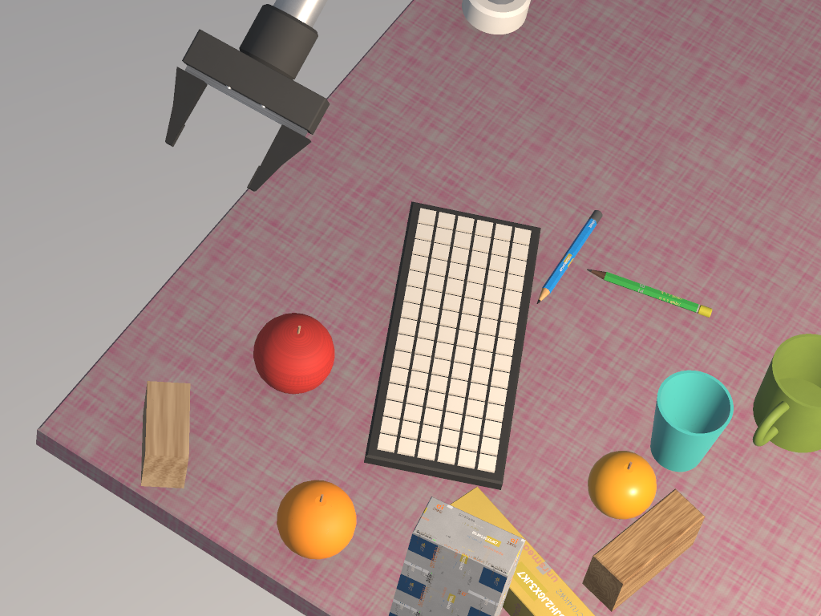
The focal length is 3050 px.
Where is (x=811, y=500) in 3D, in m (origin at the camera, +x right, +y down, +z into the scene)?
(0.379, 0.181, 2.882)

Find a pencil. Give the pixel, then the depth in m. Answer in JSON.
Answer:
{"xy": [653, 293], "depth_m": 2.981}

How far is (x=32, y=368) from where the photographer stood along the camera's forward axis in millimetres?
3585

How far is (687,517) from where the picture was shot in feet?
9.141

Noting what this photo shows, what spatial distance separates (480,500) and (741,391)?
314 millimetres

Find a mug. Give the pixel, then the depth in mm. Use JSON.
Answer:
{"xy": [791, 397], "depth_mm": 2850}

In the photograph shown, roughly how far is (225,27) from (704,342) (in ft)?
3.779

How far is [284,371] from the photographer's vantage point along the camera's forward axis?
2816mm

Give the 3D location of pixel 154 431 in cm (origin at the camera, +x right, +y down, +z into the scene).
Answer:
(-23.1, 11.2, 275.4)

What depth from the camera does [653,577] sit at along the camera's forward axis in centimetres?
280.6

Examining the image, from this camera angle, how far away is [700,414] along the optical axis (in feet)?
9.446

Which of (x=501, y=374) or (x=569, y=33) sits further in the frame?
(x=569, y=33)

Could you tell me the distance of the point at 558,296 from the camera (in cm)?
297.2

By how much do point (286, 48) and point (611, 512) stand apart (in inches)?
21.06

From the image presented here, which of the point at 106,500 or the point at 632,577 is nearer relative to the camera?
the point at 632,577

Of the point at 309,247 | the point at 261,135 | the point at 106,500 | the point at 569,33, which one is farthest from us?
the point at 261,135

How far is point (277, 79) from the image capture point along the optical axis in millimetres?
2630

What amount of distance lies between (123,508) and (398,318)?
0.699m

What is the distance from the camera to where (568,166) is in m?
3.064
